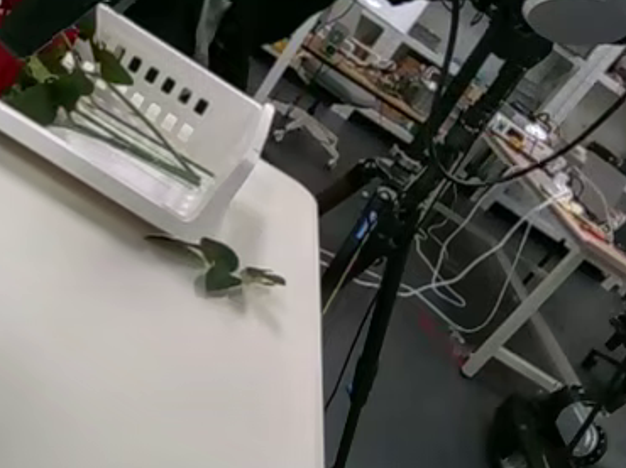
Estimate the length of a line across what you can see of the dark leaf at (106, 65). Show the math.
Physical size: about 6.3 cm
Edge pixels: (91, 47), (124, 86)
Apparent size = sqrt((124 - 91)^2 + (86 - 47)^2) = 51 px
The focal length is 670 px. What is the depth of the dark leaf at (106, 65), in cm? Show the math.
Depth = focal length * physical size / apparent size = 670 * 6.3 / 51 = 82.8 cm
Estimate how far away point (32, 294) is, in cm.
49.5
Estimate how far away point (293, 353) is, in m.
0.631
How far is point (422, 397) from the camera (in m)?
2.408
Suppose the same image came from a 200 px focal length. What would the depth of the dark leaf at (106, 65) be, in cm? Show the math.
Depth = focal length * physical size / apparent size = 200 * 6.3 / 51 = 24.7 cm
